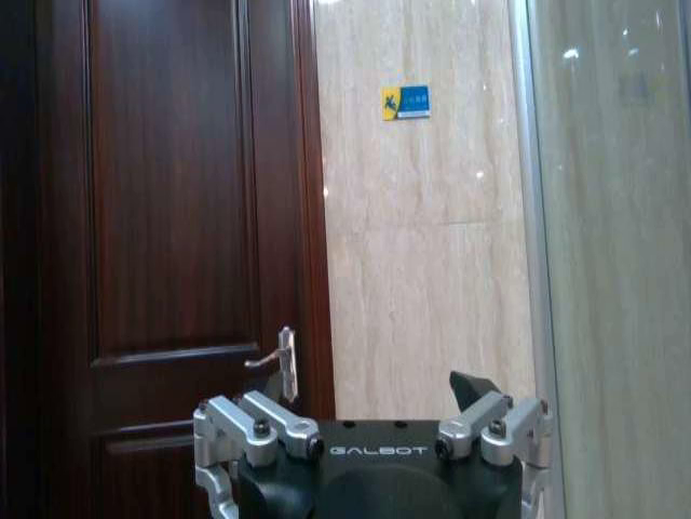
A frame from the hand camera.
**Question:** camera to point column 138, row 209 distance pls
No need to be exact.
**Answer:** About 0.87 metres.

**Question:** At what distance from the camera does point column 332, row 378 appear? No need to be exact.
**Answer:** About 0.77 metres.

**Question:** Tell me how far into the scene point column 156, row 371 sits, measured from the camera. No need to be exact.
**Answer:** About 0.85 metres.

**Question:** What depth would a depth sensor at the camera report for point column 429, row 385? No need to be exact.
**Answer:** About 0.78 metres.

